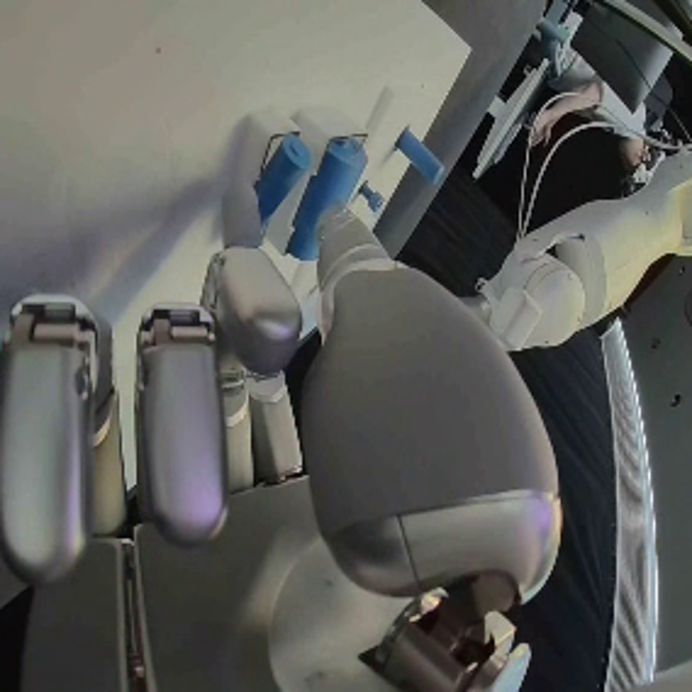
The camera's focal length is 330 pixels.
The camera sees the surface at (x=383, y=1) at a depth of 12 centimeters.
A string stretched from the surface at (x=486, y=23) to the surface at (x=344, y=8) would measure 26 centimeters.
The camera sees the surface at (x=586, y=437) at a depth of 165 centimeters.
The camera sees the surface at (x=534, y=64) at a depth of 122 centimeters.
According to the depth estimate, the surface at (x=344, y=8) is 11 centimeters from the camera.
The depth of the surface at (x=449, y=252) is 178 centimeters.
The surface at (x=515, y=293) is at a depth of 34 centimeters.
